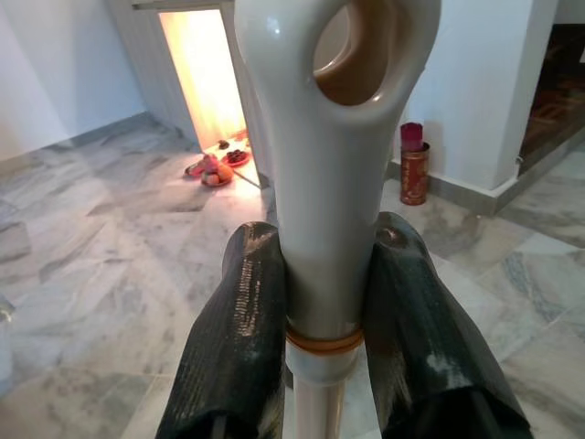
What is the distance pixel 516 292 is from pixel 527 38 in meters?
0.686

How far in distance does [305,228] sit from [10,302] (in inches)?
63.94

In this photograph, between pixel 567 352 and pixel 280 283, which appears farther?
pixel 567 352

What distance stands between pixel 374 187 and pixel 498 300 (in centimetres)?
113.1

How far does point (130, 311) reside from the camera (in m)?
1.181

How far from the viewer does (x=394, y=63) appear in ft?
0.210

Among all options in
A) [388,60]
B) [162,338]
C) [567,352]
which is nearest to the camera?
[388,60]

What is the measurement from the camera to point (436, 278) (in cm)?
7.1

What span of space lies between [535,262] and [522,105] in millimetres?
479

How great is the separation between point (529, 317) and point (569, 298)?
0.132m

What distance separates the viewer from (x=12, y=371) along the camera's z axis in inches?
41.56

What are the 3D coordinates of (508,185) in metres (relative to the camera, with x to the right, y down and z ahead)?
(0.740, -0.114, 1.303)

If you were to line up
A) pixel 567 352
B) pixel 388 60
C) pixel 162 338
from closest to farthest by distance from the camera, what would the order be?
pixel 388 60, pixel 567 352, pixel 162 338

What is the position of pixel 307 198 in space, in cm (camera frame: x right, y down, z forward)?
(0.2, -0.4, 6.8)

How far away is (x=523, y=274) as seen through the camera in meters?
1.091

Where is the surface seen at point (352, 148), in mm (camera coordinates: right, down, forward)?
(9, -11, 62)

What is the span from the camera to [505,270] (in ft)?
3.665

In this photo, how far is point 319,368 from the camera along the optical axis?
98 millimetres

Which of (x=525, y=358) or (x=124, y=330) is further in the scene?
(x=124, y=330)

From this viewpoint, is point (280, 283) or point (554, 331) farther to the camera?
point (554, 331)

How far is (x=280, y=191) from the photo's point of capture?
72 mm

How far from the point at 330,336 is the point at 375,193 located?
38mm

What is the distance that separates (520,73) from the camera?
1.044 meters
